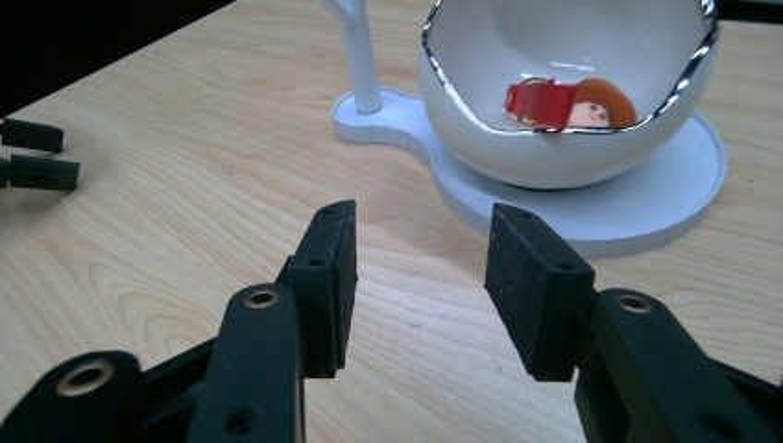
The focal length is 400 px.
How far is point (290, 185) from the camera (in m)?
0.28
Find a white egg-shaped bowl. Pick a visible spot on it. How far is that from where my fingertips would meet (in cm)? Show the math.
Where the fingertips would meet: pixel (422, 244), depth ≈ 11.2 cm
White egg-shaped bowl: pixel (639, 43), depth ≈ 21.8 cm
Ahead = object depth - fingertip depth = 21.8 - 11.2 = 10.6 cm
Right of the fingertips ≈ 12.7 cm
Down from the fingertips ≈ -10.4 cm
Distance = √(ahead² + right² + down²) = √(10.6² + 12.7² + (-10.4)²) = 19.5 cm
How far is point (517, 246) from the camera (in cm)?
8.9
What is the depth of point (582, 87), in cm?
21.8
